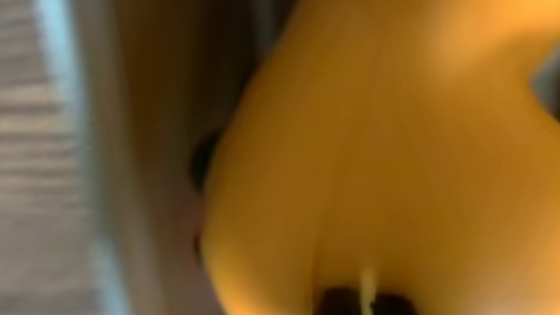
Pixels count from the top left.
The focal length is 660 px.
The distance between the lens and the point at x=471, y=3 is nine centimetres.
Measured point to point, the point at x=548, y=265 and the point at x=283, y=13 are eleven centimetres apart.
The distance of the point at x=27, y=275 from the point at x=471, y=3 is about nineteen centimetres.
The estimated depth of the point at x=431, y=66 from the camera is nine centimetres.
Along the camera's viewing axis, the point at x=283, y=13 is eighteen centimetres out.
